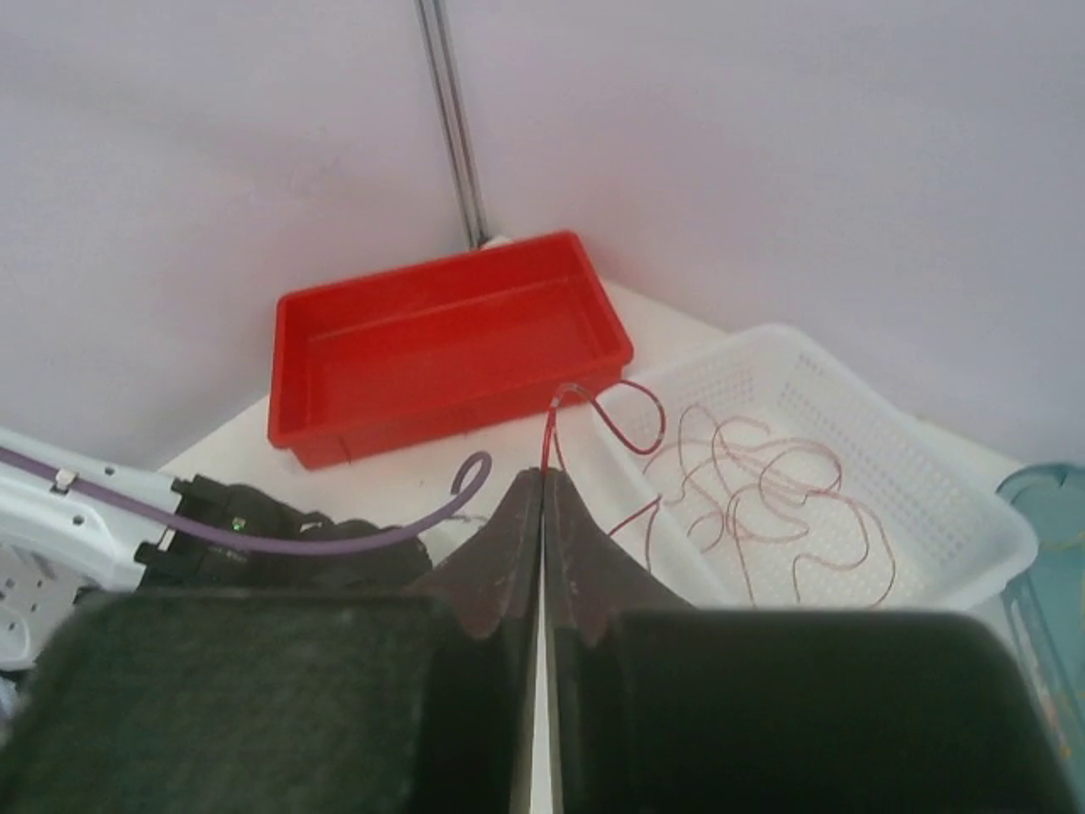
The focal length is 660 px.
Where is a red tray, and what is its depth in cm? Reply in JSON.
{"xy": [412, 355], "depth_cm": 93.2}
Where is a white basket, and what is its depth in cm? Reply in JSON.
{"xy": [958, 543], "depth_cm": 60.7}
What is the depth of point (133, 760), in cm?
3.0
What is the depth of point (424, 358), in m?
0.926
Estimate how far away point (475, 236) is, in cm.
115.6
